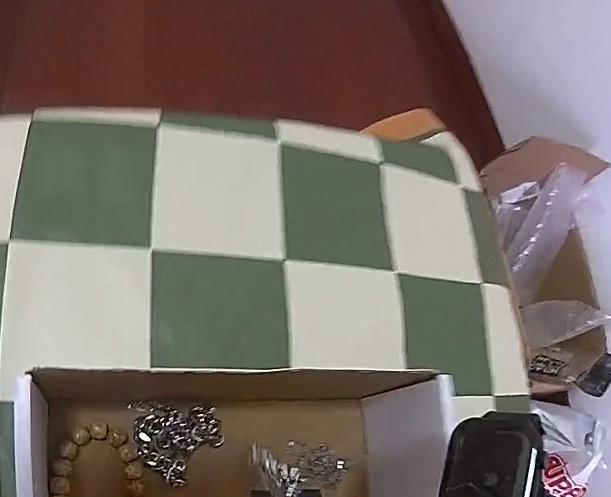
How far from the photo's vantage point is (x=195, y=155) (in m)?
0.288

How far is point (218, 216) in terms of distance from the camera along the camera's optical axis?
0.917ft

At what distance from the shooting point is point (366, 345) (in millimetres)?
288

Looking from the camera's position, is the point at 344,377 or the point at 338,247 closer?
the point at 344,377

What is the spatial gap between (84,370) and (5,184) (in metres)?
0.137

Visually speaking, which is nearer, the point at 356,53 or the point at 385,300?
the point at 385,300

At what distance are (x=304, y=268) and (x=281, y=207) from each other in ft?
0.128

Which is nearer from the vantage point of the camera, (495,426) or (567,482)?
(495,426)

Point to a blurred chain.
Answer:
(272, 466)

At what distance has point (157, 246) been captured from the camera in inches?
10.17

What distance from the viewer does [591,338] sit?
0.779m

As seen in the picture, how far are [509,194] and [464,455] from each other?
0.793 m

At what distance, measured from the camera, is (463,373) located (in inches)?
12.31

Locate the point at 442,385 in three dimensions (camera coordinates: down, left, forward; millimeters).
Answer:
(59, -62, 216)

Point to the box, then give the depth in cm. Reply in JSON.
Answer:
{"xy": [404, 426], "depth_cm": 23.5}

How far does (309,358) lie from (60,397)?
13.2cm

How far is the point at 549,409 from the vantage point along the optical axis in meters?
0.700

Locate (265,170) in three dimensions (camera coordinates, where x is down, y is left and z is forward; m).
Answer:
(-0.047, 0.023, 0.305)

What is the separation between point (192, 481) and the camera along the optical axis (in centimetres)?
21.8
